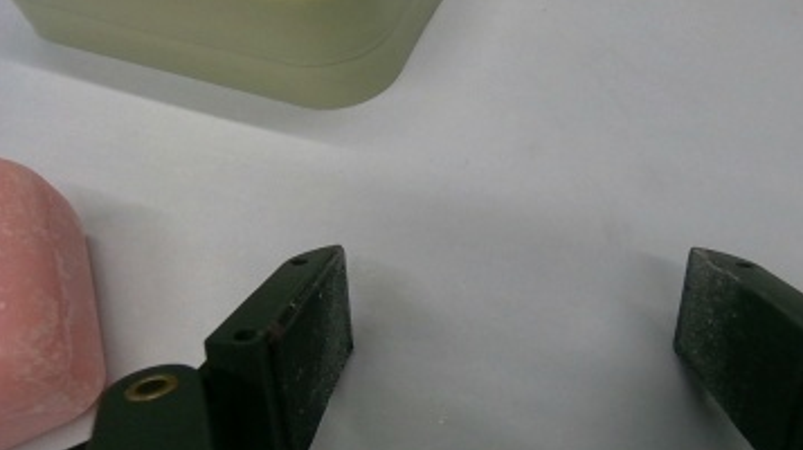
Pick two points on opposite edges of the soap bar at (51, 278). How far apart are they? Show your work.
Actual size: about 4.9 cm
Edges: (51, 187), (51, 430)
Size in the image = 430 - 187 = 243 px
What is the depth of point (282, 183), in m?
0.123
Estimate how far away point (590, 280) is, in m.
0.112
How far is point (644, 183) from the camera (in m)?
0.125
